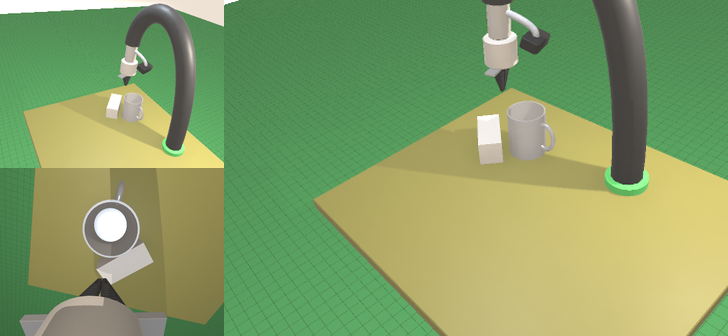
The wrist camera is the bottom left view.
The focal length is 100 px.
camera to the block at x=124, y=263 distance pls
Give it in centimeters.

22.8 cm

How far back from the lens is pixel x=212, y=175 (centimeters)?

22.7 cm

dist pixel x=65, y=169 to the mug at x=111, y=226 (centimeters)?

15.4 cm

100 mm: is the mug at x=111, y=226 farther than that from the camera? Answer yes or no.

Yes

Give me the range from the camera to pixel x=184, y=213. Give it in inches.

9.9 in

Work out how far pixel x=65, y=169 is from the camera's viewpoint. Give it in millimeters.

216 mm

